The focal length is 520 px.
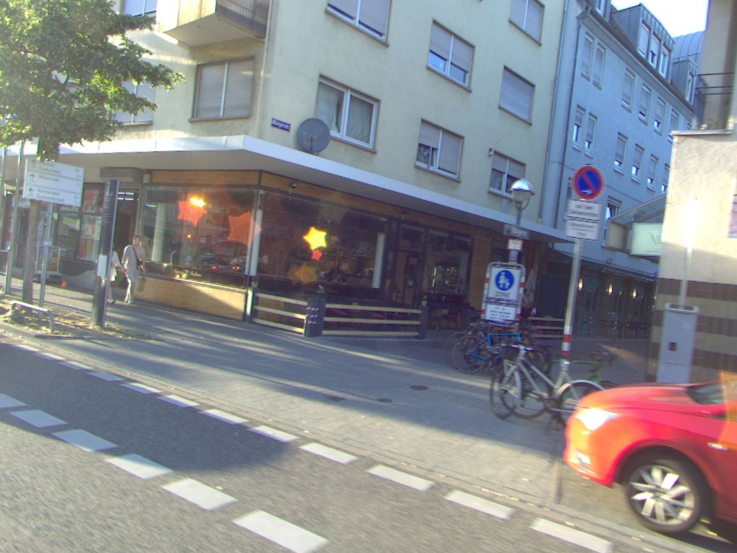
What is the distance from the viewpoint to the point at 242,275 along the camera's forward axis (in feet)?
52.4

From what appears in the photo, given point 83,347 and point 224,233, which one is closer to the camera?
point 83,347

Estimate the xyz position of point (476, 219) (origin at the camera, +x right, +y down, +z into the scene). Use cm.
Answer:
(354, -178, 1679)

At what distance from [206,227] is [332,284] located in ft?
14.7

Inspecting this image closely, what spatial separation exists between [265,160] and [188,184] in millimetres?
3805

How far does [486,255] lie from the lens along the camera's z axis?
62.9ft

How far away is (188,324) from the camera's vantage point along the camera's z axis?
39.2ft

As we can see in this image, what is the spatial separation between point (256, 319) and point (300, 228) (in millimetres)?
7255

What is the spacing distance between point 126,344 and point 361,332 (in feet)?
21.9

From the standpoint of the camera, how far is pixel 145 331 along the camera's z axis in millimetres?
10768

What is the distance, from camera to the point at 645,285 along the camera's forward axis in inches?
1187

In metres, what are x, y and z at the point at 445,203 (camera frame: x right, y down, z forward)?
(2.21, -2.02, 14.78)

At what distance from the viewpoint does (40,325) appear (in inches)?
395

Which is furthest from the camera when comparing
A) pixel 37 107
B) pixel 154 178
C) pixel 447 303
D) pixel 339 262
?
pixel 339 262

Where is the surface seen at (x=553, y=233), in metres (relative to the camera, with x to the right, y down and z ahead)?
(6.78, -1.51, 18.76)

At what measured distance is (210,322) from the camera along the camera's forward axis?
12749 millimetres

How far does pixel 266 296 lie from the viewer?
496 inches

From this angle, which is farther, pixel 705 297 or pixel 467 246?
pixel 467 246

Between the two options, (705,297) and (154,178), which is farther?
(154,178)

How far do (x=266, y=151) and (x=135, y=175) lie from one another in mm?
6321

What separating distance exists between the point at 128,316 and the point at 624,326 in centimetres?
2191

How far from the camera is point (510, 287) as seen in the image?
31.2 feet

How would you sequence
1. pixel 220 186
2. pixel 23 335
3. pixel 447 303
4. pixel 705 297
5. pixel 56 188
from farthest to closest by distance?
pixel 447 303 → pixel 220 186 → pixel 56 188 → pixel 23 335 → pixel 705 297
